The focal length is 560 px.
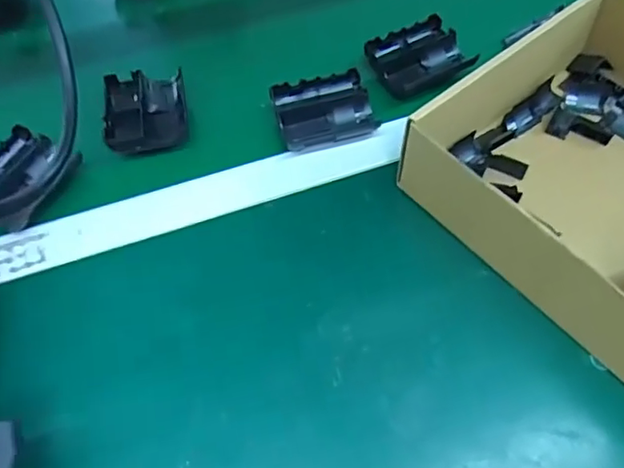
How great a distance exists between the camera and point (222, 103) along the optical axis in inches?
30.32

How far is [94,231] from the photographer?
42.0cm

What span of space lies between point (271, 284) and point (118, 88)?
9.12 inches

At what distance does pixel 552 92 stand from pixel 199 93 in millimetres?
460

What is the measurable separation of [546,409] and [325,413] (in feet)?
0.441

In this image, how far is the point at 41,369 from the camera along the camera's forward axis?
34.9 cm

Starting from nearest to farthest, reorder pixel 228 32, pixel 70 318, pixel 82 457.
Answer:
pixel 82 457, pixel 70 318, pixel 228 32

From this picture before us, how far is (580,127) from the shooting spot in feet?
1.477

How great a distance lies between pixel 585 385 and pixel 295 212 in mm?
229

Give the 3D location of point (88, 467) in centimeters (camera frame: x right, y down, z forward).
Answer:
(-13.1, 13.7, 32.8)

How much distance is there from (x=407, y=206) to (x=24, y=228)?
0.949 ft

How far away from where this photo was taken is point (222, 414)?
343mm

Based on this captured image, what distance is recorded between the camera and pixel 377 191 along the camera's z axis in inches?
17.39

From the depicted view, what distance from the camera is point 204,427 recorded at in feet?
1.114

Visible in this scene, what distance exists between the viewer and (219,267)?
15.35 inches

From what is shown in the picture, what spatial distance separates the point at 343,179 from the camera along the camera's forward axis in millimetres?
453

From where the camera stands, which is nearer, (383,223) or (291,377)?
(291,377)

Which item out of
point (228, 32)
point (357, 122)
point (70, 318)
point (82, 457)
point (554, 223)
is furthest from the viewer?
point (228, 32)

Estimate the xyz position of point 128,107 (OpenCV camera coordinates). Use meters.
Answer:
(-0.154, -0.106, 0.467)

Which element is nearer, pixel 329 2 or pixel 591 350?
pixel 591 350

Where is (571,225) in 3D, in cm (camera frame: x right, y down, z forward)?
(19.1, -0.6, 41.1)

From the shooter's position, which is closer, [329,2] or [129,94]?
[129,94]

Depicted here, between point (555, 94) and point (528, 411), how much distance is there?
0.894 ft
